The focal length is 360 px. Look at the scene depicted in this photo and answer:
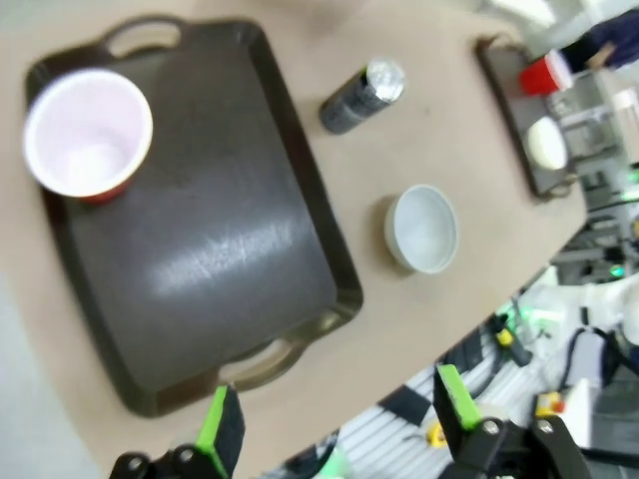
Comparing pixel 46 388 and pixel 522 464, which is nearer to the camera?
pixel 522 464

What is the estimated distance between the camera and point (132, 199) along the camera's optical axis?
0.32 meters

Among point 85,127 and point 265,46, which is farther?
point 265,46

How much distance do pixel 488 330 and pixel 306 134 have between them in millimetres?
627

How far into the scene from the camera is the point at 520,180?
0.66 metres

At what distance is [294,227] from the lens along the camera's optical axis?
15.85 inches

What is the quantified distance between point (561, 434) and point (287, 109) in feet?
1.29

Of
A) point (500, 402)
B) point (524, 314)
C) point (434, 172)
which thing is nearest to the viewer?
point (434, 172)

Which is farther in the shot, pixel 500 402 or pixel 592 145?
pixel 592 145

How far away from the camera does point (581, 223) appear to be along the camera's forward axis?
821 millimetres

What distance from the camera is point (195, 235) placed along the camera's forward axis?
349mm

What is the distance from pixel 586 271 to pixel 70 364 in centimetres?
348.2

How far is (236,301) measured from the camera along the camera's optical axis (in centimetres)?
36.4

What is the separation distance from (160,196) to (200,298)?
0.11 meters

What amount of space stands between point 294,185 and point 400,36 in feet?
1.17

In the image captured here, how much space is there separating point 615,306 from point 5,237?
1.10m

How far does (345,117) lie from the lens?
401 millimetres

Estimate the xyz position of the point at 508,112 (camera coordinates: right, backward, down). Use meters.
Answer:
(0.389, -0.639, -0.272)

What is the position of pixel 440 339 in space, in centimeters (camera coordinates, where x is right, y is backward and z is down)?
(17.9, -50.2, 14.0)

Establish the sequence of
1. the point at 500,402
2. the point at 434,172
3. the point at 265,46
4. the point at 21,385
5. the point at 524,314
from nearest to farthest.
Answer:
the point at 21,385 < the point at 265,46 < the point at 434,172 < the point at 500,402 < the point at 524,314

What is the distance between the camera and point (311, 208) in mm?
411

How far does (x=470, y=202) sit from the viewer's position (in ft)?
1.85

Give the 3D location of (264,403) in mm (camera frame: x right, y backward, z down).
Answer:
(-61, -370, 174)
